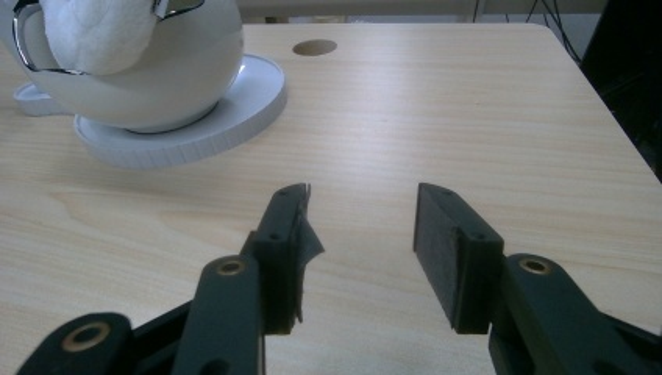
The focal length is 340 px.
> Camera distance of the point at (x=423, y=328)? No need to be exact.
about 13 cm
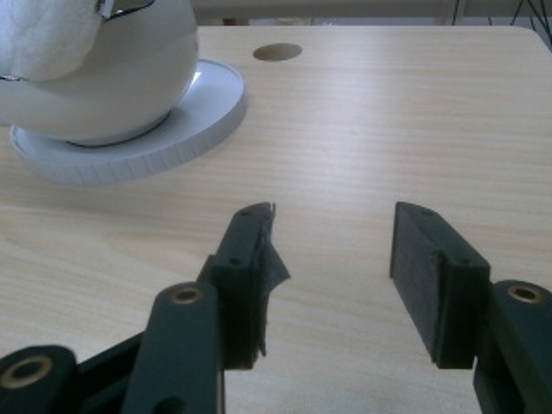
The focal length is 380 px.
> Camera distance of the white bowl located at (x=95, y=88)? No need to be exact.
about 20 cm
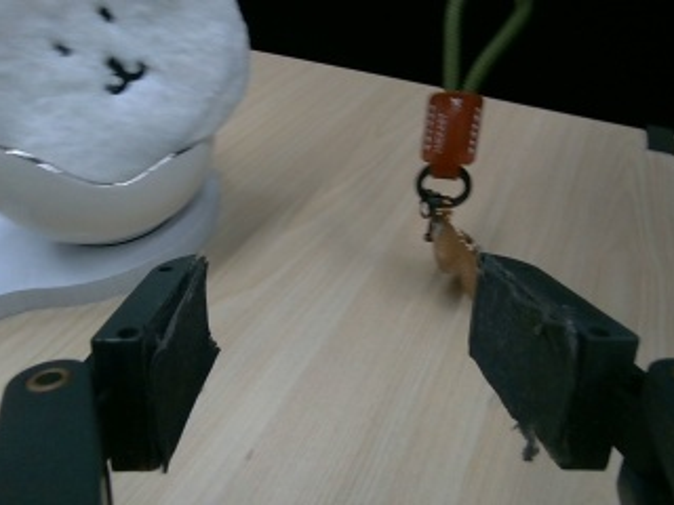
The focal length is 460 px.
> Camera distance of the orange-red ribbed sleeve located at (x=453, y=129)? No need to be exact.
about 22 cm
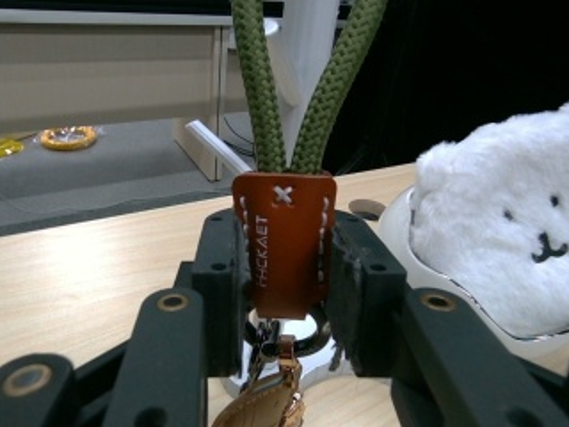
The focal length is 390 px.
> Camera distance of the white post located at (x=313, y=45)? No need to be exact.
about 15 cm
